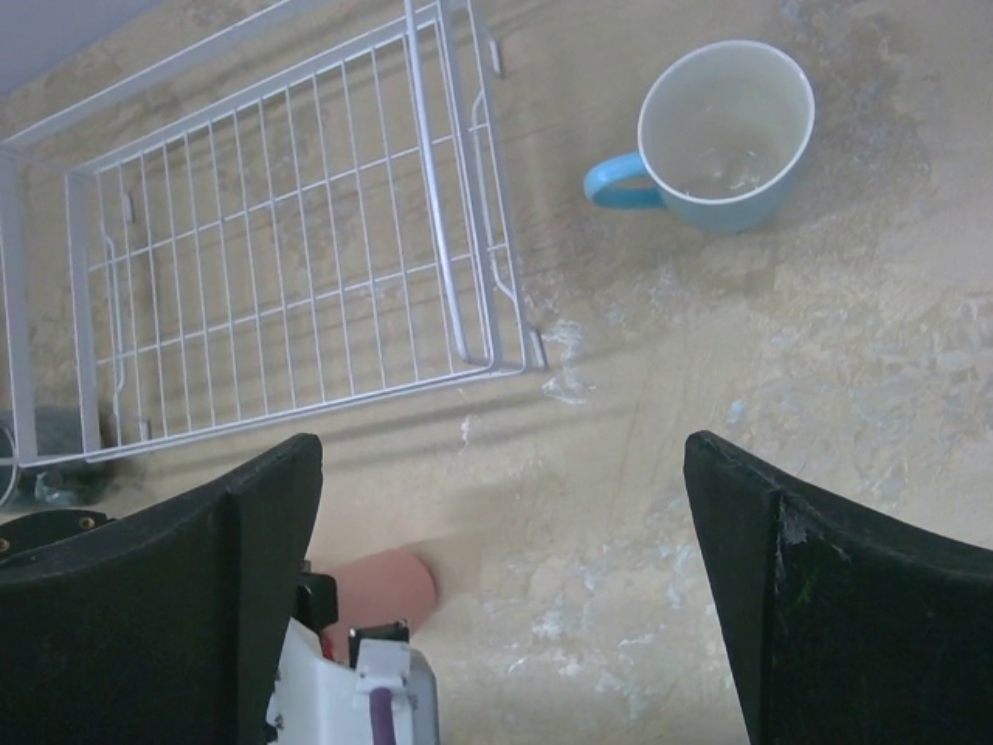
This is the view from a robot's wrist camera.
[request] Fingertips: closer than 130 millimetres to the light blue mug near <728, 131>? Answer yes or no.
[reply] no
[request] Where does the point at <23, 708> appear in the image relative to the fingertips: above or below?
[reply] below
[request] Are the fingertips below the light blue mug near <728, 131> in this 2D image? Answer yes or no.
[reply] yes
